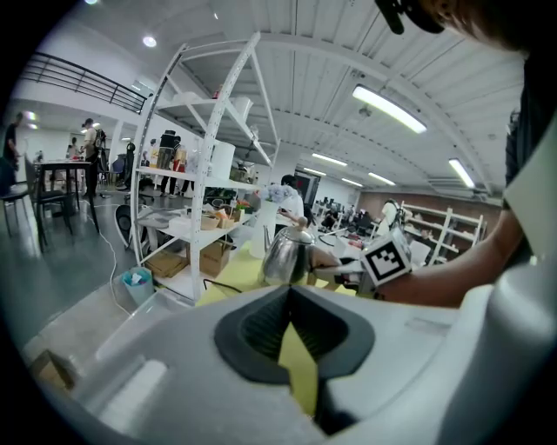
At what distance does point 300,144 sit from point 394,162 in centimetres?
316.6

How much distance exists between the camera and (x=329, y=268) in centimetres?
27.1

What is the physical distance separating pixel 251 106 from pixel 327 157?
3.48 m

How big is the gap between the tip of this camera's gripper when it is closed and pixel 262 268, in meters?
0.23

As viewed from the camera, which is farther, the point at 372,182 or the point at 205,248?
the point at 372,182

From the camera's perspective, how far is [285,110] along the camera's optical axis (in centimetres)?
254.3

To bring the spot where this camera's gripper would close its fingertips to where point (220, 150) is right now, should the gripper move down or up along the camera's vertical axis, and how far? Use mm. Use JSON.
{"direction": "up", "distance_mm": 510}

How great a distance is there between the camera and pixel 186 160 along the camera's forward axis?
0.66 meters

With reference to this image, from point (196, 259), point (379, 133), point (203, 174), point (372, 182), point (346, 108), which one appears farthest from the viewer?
point (372, 182)

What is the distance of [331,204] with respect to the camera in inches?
187.45

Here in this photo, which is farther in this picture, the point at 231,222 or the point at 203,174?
the point at 231,222

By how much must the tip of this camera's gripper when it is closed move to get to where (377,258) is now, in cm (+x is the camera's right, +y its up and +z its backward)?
(14.2, -0.9, -7.4)

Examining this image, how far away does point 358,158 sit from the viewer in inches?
157.53

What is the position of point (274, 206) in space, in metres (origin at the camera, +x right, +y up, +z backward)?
(-0.040, 0.053, -0.502)

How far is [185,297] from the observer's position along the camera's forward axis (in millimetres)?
706

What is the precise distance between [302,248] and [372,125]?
3243 millimetres

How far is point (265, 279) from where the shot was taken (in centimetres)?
30.5

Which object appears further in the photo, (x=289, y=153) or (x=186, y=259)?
(x=289, y=153)

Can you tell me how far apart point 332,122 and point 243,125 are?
2779 mm

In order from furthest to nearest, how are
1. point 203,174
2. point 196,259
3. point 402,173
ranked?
point 402,173
point 196,259
point 203,174

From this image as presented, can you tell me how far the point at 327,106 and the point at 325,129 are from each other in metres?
0.68

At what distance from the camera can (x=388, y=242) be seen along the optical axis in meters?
0.17

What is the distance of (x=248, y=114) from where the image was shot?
129.0 cm

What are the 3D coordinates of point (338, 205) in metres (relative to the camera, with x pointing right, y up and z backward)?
(2.018, 0.546, -4.697)

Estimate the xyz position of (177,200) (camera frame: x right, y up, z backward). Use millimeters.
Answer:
(-2651, 492, -2717)

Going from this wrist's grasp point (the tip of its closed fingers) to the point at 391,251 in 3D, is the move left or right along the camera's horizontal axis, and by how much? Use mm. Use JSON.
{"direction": "right", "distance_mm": 159}

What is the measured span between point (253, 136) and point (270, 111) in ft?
1.83
